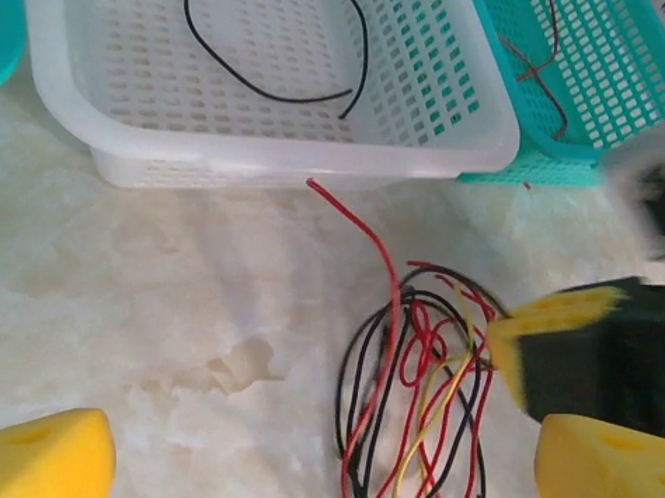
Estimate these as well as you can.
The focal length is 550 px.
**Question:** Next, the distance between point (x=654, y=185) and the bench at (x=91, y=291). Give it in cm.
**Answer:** roughly 25.4 centimetres

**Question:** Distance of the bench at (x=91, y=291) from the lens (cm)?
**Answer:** Around 28.3 centimetres.

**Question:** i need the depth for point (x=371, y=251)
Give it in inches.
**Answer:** Close to 15.0 inches.

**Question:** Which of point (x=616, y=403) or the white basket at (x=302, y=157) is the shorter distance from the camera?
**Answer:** It's point (x=616, y=403).

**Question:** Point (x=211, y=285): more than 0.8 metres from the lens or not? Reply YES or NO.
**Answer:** NO.

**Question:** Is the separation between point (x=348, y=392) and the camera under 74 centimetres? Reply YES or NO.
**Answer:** YES.

